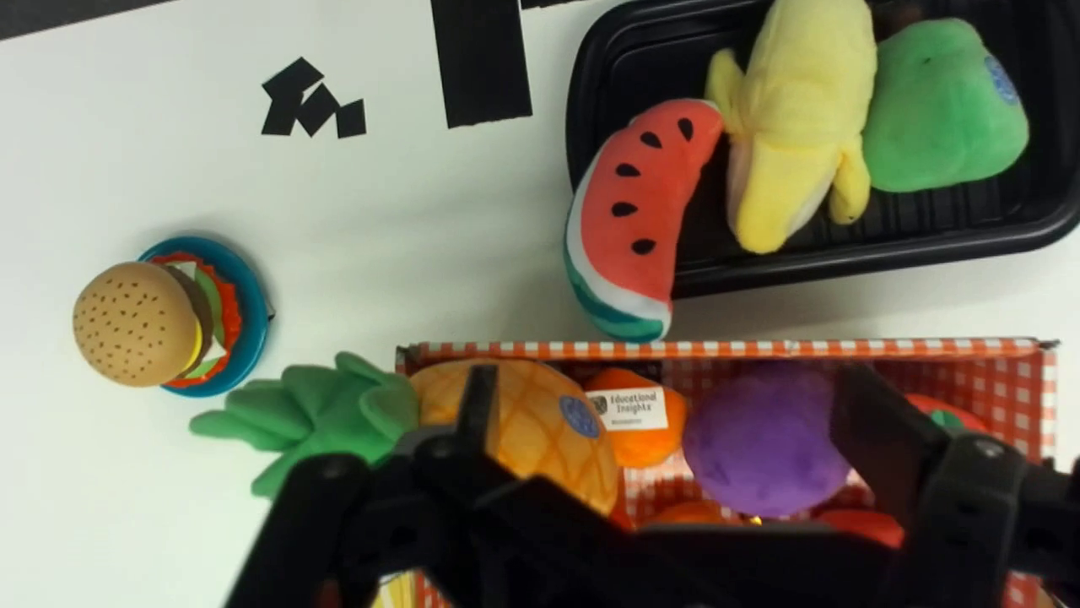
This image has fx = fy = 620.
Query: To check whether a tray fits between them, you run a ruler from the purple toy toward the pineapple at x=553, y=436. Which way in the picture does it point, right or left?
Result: Left
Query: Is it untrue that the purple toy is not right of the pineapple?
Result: Yes
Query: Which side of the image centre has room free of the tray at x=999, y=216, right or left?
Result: Left
